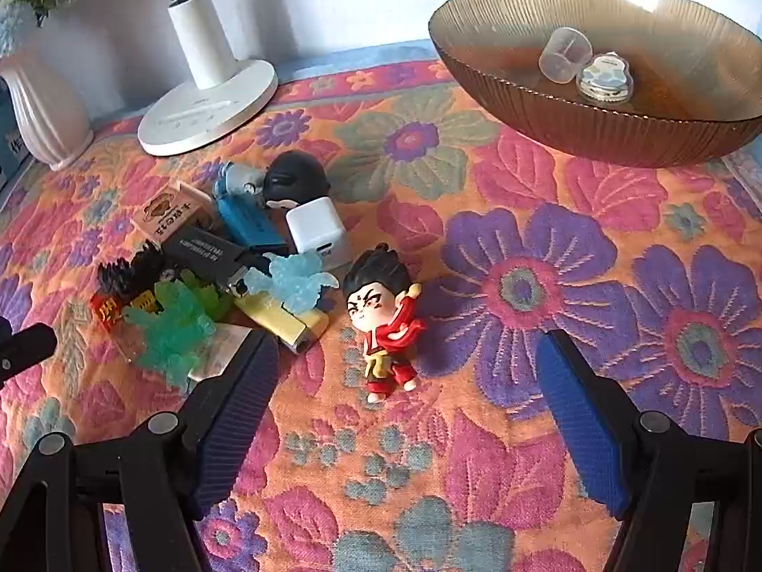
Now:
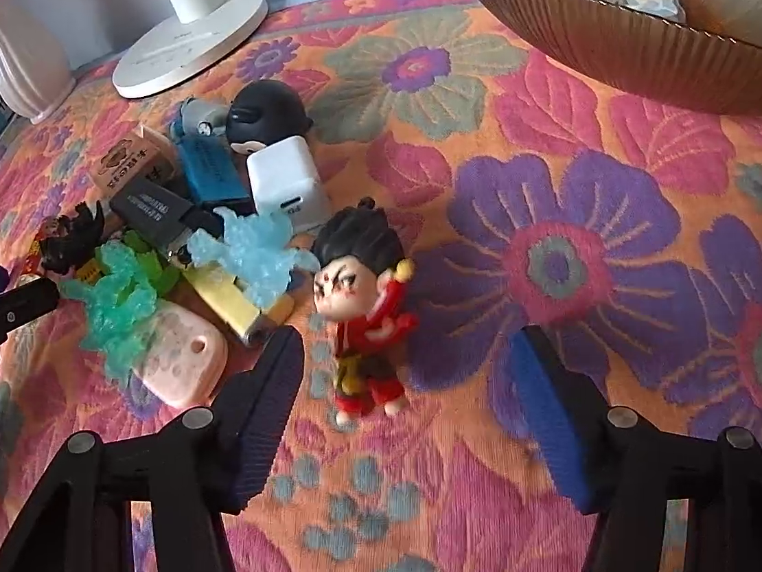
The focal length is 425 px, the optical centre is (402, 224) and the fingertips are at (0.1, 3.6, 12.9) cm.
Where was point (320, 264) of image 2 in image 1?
[349, 289]
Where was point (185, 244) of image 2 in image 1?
[242, 278]
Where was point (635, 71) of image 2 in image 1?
[583, 143]
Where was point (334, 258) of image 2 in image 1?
[364, 284]
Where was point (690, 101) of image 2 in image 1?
[631, 161]
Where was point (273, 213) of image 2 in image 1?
[306, 253]
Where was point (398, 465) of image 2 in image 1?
[415, 430]
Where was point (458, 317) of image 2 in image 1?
[452, 326]
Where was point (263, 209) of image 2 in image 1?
[303, 251]
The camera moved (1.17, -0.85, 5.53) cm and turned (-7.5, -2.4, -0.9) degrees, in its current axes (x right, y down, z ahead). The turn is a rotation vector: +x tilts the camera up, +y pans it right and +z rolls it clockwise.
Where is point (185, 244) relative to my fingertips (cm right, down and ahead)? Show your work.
In image 1: (242, 278)
Lens distortion: too large to triangulate
Depth ≈ 14.0 cm
Right of the camera ≈ -7.9 cm
Down from the camera ≈ 0.7 cm
Offset = (right, down, depth) - fingertips = (-7.9, 0.7, 14.0) - (0.1, 3.6, 12.9) = (-8.0, -2.9, 1.1) cm
Between the fingers? no
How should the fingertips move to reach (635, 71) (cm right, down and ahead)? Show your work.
In image 1: (583, 143)
Lens distortion: too large to triangulate
Depth ≈ 13.8 cm
Right of the camera ≈ 9.0 cm
Down from the camera ≈ -5.9 cm
Offset = (right, down, depth) - fingertips = (9.0, -5.9, 13.8) - (0.1, 3.6, 12.9) = (8.9, -9.5, 0.9) cm
Between the fingers? no
